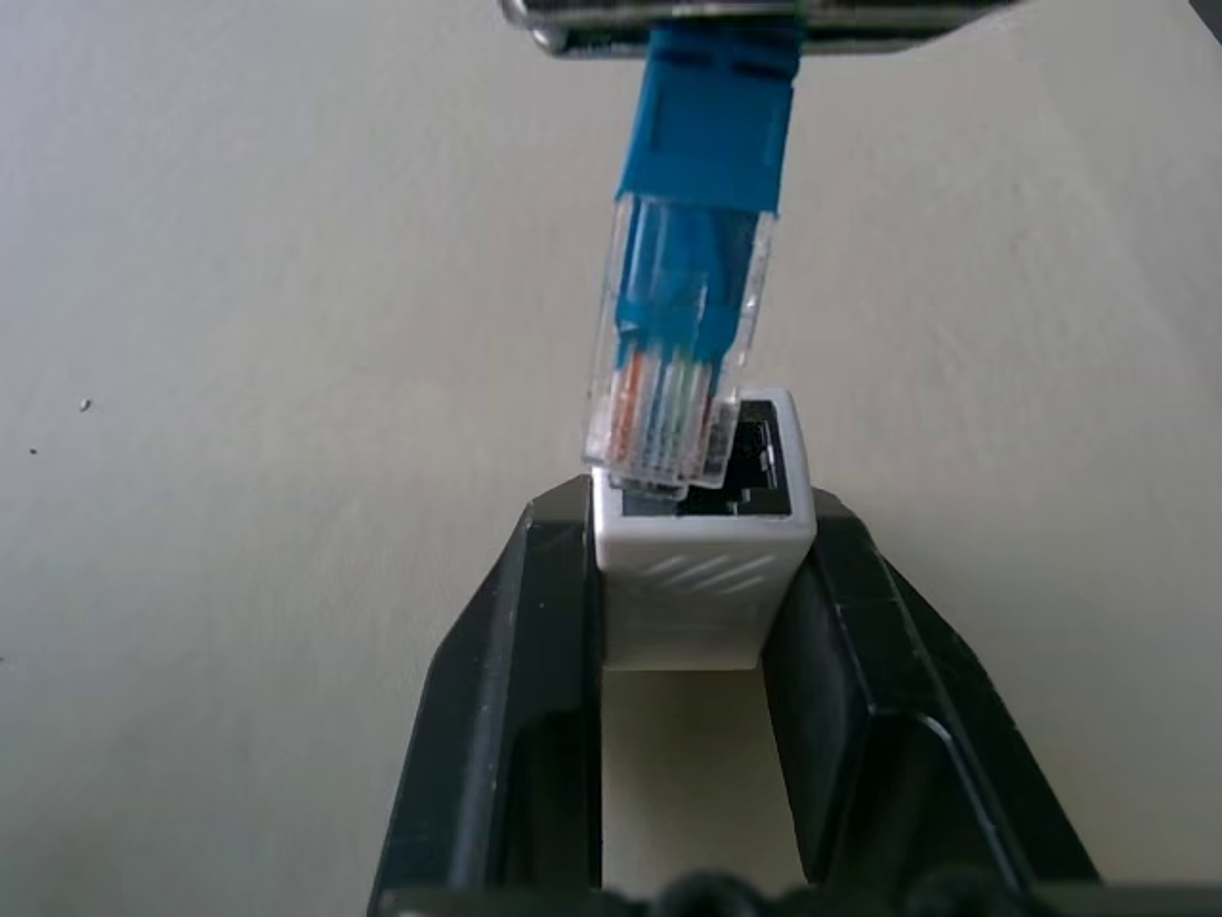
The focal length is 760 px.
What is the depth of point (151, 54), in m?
0.162
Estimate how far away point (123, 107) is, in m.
0.153
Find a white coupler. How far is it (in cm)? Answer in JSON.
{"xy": [701, 541], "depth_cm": 7.0}
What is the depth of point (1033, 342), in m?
0.135
